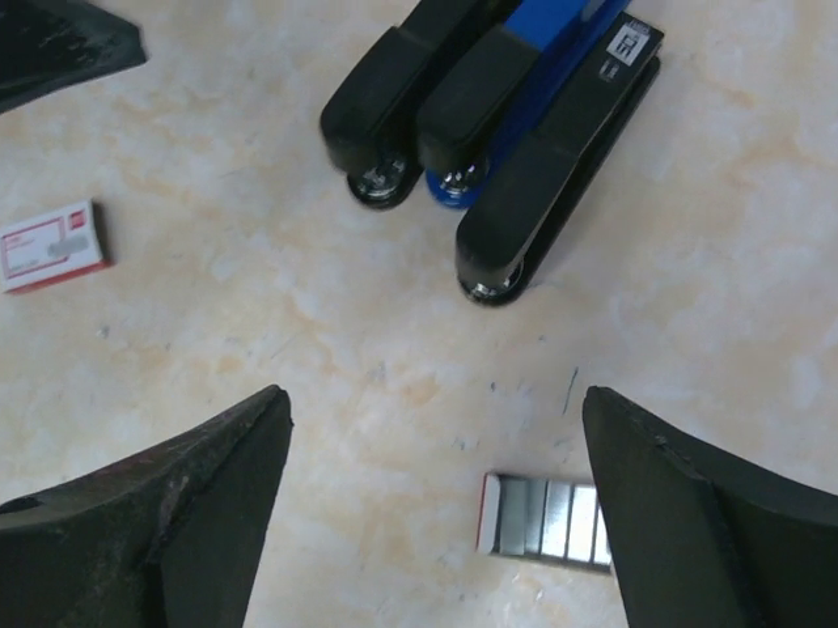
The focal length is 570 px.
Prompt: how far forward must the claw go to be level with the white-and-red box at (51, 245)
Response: 0.165 m more.

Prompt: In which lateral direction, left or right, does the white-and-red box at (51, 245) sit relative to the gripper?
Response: Left for the white-and-red box at (51, 245).

